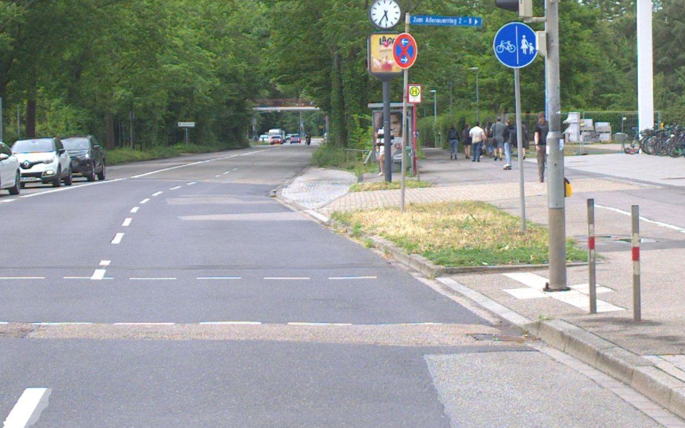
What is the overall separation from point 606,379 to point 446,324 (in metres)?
3.71

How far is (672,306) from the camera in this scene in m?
16.6

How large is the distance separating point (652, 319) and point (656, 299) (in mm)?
2928

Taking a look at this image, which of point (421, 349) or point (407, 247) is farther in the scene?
point (407, 247)

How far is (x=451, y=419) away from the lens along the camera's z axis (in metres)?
10.8

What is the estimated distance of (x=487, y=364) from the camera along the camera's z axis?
44.6 feet

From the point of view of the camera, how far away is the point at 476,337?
593 inches

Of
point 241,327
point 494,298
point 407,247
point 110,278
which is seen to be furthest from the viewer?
point 407,247

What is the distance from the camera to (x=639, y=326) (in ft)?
48.3

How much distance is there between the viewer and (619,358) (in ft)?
41.9

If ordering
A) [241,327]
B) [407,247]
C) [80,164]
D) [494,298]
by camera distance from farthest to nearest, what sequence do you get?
1. [80,164]
2. [407,247]
3. [494,298]
4. [241,327]

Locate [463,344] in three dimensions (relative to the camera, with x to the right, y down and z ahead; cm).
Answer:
(90, 96, 1467)

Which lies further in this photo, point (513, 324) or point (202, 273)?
point (202, 273)

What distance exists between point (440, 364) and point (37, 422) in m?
3.74

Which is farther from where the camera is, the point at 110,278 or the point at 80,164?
the point at 80,164

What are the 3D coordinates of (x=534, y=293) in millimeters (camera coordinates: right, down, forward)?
(1815, 742, 18805)

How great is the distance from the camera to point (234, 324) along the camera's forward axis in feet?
52.9

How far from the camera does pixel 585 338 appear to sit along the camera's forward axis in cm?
1392

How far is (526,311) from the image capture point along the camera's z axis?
17.4m

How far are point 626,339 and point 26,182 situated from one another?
130 feet

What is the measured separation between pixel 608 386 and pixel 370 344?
9.37 feet

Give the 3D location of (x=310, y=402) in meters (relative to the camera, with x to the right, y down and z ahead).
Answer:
(-0.19, 1.09, 11.55)

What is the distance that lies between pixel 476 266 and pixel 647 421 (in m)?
10.4
